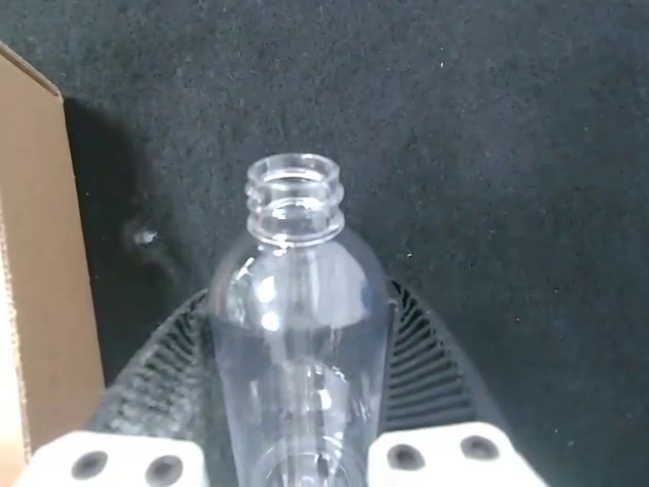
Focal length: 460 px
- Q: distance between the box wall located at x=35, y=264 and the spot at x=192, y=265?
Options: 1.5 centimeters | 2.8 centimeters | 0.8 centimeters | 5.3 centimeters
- 5.3 centimeters
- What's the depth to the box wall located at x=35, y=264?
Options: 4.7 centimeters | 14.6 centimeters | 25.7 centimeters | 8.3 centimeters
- 14.6 centimeters
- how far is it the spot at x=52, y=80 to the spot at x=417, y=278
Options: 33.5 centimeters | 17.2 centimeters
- 17.2 centimeters
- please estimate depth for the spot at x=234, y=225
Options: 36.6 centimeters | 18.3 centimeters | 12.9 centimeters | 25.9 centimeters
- 18.3 centimeters
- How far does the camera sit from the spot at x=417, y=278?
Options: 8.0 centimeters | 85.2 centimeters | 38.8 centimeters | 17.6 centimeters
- 17.6 centimeters
